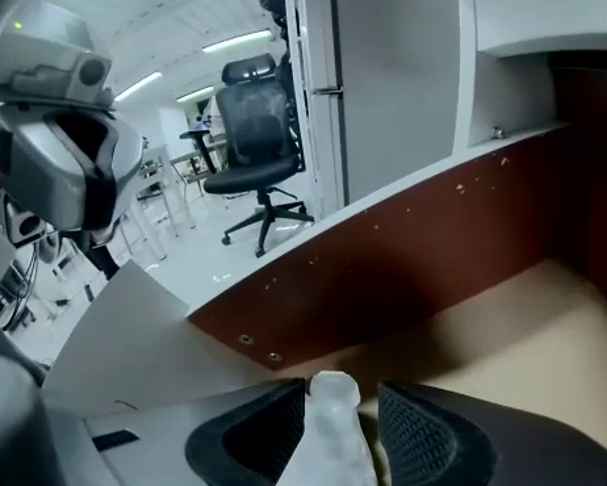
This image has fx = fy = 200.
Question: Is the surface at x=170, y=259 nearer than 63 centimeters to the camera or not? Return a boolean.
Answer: false

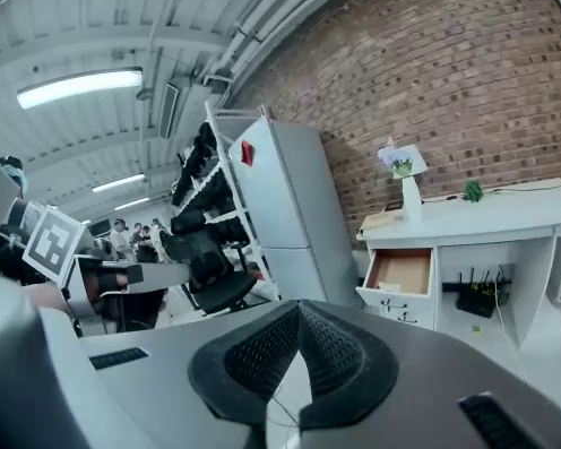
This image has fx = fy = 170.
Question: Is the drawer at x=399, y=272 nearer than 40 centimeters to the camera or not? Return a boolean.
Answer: false

